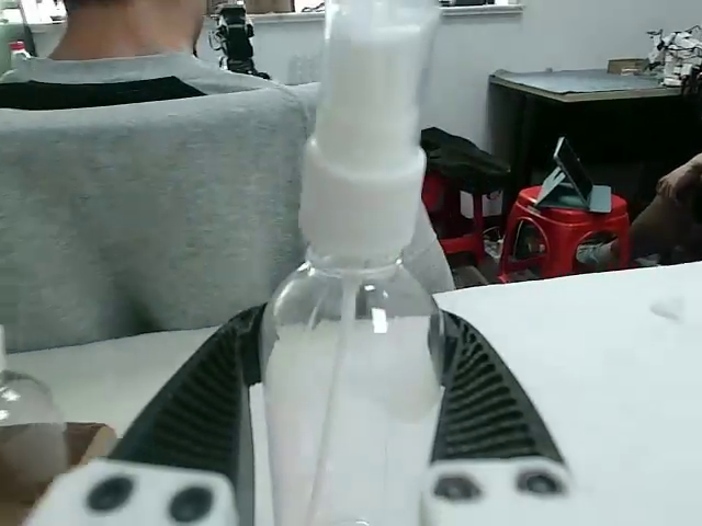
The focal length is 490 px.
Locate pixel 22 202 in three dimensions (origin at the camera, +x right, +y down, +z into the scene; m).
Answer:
(-0.226, -0.041, 0.331)

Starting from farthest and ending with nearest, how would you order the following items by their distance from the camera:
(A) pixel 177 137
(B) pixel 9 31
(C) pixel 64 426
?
(B) pixel 9 31 > (A) pixel 177 137 > (C) pixel 64 426

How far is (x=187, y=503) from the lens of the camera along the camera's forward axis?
73 millimetres

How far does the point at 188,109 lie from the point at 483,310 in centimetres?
28.3

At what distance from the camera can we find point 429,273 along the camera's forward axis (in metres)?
0.451

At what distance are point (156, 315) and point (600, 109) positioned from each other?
181.5 centimetres

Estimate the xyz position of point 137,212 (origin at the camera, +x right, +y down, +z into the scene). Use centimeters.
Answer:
(-15.7, -3.6, 34.8)

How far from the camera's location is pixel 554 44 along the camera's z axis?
6.758ft

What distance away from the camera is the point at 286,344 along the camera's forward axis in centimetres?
11.8

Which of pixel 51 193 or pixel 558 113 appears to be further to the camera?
pixel 558 113

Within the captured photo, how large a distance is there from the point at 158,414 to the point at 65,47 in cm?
43.7

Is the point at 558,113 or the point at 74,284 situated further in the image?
the point at 558,113

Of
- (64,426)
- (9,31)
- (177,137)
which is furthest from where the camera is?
(9,31)

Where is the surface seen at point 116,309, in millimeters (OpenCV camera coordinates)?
(-190, 36, 388)

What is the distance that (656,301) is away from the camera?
43.4 centimetres

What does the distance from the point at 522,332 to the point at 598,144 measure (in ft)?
5.506

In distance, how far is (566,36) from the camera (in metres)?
2.053

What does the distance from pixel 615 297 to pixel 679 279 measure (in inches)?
2.99

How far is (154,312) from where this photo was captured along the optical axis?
0.394 metres

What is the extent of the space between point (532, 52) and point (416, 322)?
2.251m

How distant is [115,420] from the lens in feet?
1.064

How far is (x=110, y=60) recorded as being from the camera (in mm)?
396

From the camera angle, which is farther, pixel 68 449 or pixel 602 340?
pixel 602 340
